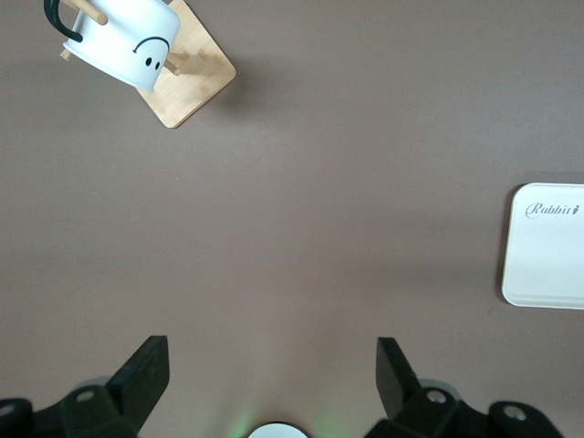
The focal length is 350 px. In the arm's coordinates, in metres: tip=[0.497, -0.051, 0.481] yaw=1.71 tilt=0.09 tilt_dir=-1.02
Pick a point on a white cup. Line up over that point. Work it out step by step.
White cup: at (129, 47)
Going straight down, the gripper lands at: (310, 224)
Error right in the image ≈ -0.168 m
Error up in the image ≈ 0.217 m
Image right, in the arm's axes = (cos(yaw), sin(yaw)) = (cos(1.71), sin(1.71)) = (-0.139, 0.990)
Image up, in the arm's axes = (-sin(yaw), cos(yaw)) = (-0.990, -0.139)
Move = error right * image right + error up * image up = -0.168 * (-0.139, 0.990) + 0.217 * (-0.990, -0.139) = (-0.191, -0.196) m
New position = tip + move = (0.497, -0.051) + (-0.191, -0.196) = (0.306, -0.247) m
Distance to move = sqrt((-0.191)^2 + (-0.196)^2) = 0.274 m
Lined up to begin with (within 0.02 m)? 0.274 >= 0.02, so no
